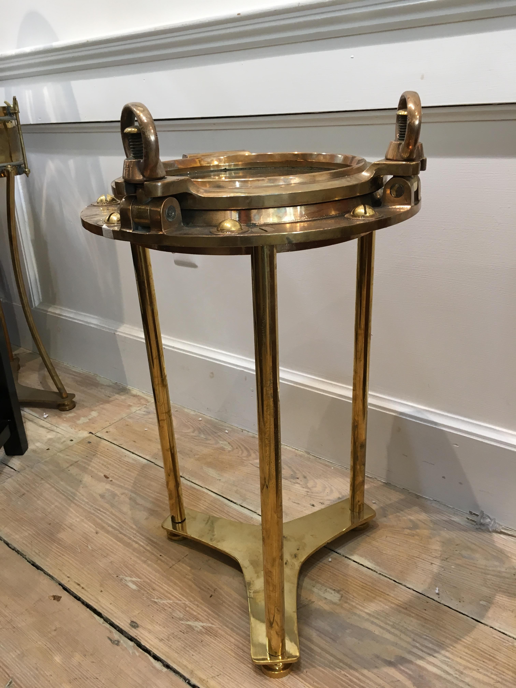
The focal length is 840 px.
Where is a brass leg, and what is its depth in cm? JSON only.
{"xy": [268, 449], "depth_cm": 97.9}
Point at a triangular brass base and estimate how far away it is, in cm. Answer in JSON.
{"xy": [253, 563], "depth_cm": 119.4}
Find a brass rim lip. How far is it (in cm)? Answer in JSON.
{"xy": [265, 232], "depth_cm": 84.0}
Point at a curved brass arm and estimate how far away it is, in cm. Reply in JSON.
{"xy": [26, 307], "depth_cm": 168.9}
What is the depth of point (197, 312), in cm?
158.0
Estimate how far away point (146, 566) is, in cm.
124.8
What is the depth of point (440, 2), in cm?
108.4
